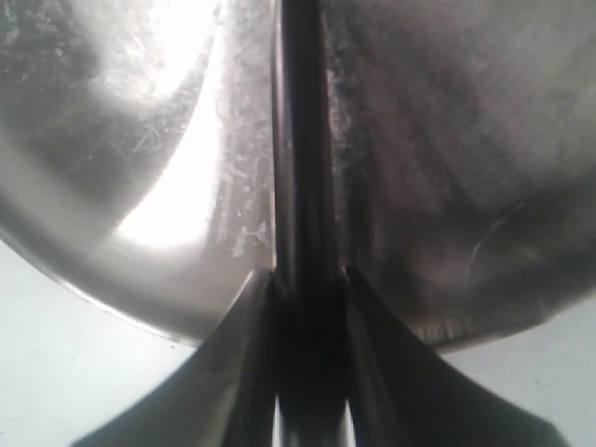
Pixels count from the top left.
Which is at less depth: the point at 99,399 or the point at 528,99? Tell me briefly.
Answer: The point at 528,99, by the look of it.
From where this photo was taken, how far away is the point at 135,63? (in cm) Tell me briefly.
Answer: Depth: 13.3 centimeters.
Depth estimate for the point at 334,54, please. (in cm) Answer in a sentence.
Answer: It's about 11.9 centimeters away.
hey which is further back, the point at 318,342 or the point at 366,180
Answer in a sentence.
Answer: The point at 366,180 is further.
camera to the point at 347,72 distance pls
(in cm) Tell me briefly.
Answer: About 12.0 centimeters.
how far is it the point at 528,99 to the point at 318,342
(in cm) Tell me briefly.
Answer: Roughly 7.8 centimeters.
